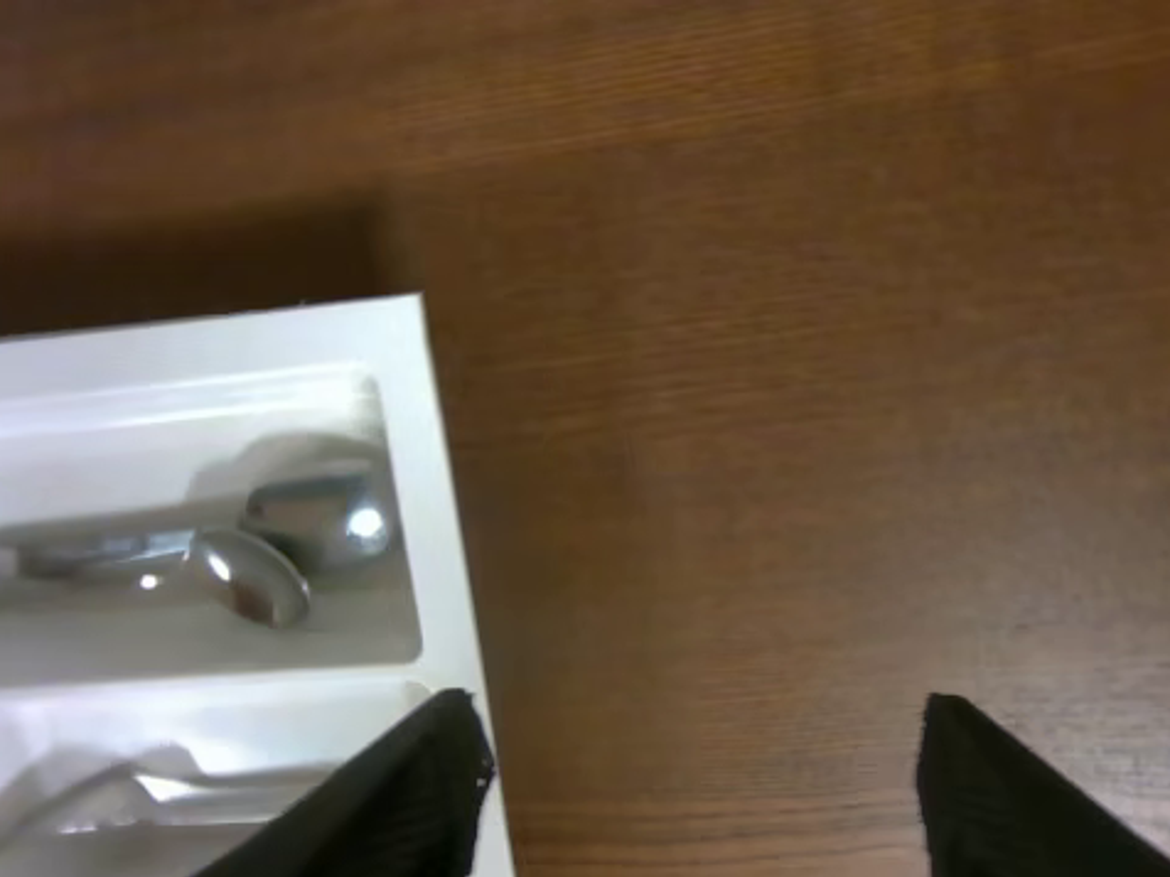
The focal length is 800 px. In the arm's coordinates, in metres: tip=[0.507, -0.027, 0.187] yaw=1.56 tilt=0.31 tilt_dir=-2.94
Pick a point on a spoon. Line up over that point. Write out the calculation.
Spoon: pixel (234, 568)
Going straight down, the gripper lands at: (733, 471)
Error right in the image ≈ -0.175 m
Error up in the image ≈ -0.034 m
Image right, in the arm's axes = (cos(yaw), sin(yaw)) = (cos(1.56), sin(1.56)) = (0.011, 1.000)
Image up, in the arm's axes = (-sin(yaw), cos(yaw)) = (-1.000, 0.011)
Move = error right × image right + error up × image up = -0.175 × (0.011, 1.000) + (-0.034) × (-1.000, 0.011) = (0.032, -0.175) m
New position = tip + move = (0.507, -0.027) + (0.032, -0.175) = (0.539, -0.202) m
Distance to move = √(0.032² + (-0.175)²) = 0.178 m
Lined up to begin with (within 0.02 m)? 0.178 ≥ 0.02, so no
